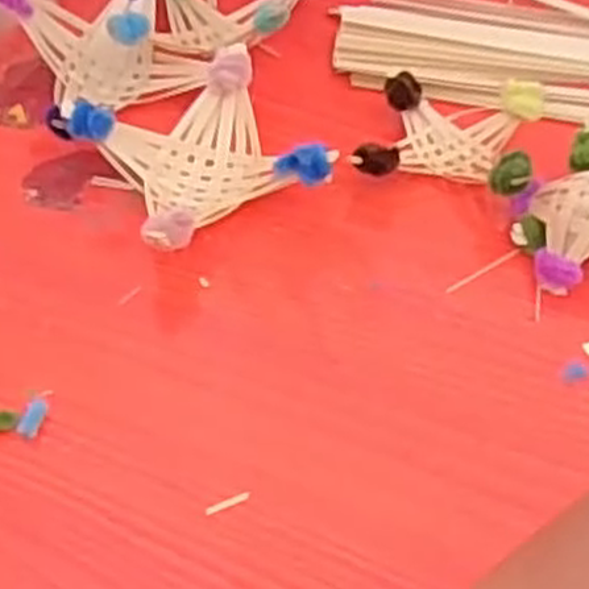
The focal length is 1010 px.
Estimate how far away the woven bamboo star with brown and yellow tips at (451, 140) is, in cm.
42.7
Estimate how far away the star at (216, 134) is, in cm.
41.6
